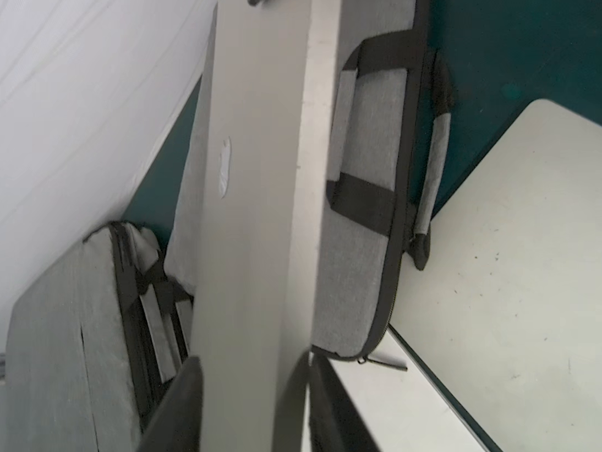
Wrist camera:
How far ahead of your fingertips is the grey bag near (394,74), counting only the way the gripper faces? Still 277 millimetres.
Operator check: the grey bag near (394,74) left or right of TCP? Right, that's it.
